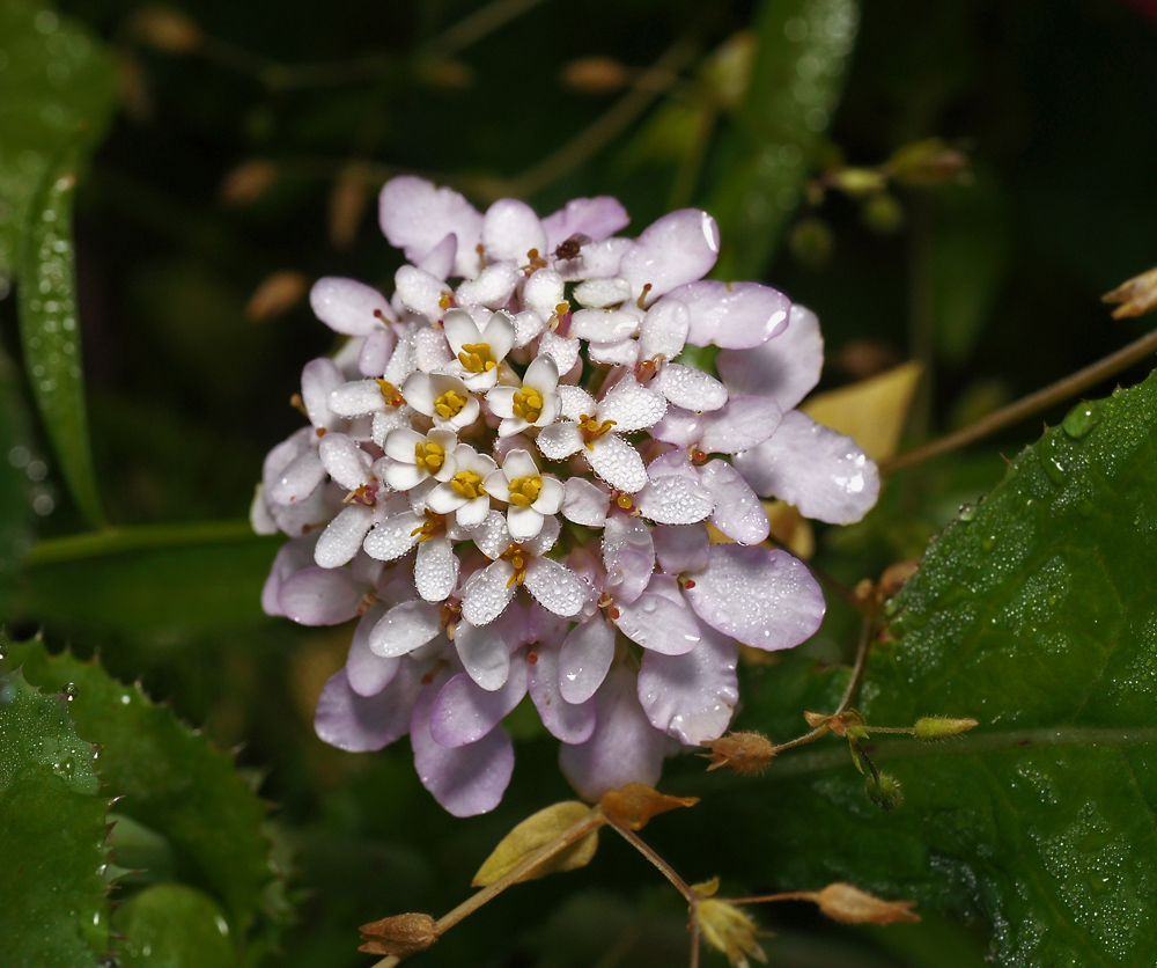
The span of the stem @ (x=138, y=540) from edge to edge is 0.2 cm.
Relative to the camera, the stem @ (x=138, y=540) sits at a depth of 13.8 cm.
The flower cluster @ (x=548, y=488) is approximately 4.1 cm in width.
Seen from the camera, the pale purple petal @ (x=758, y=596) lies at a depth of 10.1 cm.
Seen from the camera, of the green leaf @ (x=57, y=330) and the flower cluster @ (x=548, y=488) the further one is the green leaf.
